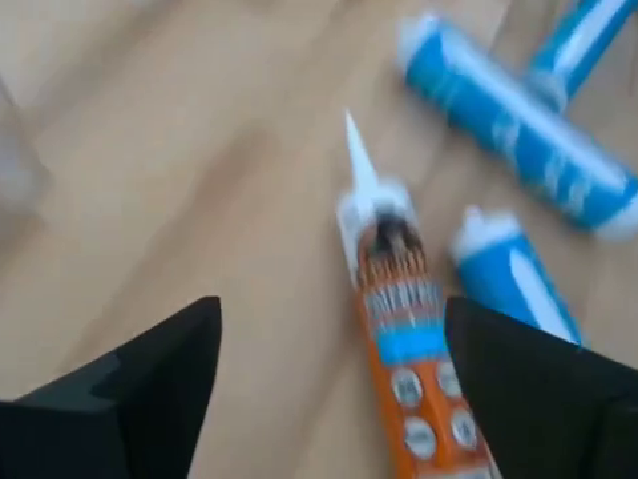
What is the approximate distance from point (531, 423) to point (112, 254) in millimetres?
251

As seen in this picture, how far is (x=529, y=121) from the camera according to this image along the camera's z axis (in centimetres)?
31.8

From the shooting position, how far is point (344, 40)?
377mm

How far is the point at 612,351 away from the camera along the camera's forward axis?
309mm

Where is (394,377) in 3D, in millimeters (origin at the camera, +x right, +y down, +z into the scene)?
(40, 74, 232)

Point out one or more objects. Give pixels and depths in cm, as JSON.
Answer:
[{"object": "tube", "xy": [400, 345], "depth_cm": 23.5}]

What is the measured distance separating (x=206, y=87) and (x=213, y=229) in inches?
4.75

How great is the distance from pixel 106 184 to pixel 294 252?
133mm

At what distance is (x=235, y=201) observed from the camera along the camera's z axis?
29.5 centimetres

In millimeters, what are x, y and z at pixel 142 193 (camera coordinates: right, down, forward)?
(-118, -31, 283)

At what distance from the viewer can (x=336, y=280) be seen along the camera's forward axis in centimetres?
28.7

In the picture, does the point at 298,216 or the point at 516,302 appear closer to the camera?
the point at 516,302

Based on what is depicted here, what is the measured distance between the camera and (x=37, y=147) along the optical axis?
28.0 centimetres

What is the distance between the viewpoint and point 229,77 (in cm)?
33.6

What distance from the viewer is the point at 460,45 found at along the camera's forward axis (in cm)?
33.1

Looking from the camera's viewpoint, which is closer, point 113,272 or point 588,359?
point 588,359

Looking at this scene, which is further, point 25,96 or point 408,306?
point 25,96
